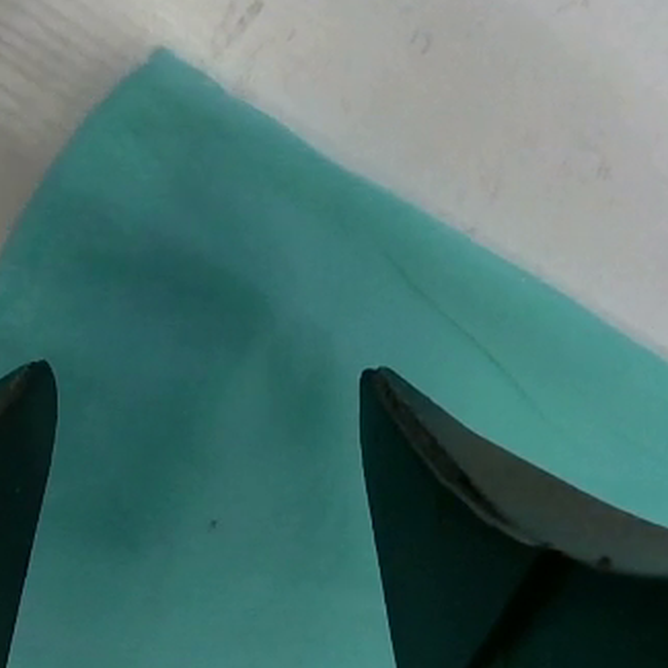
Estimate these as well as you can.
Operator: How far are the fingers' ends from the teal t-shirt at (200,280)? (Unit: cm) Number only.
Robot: 3.1
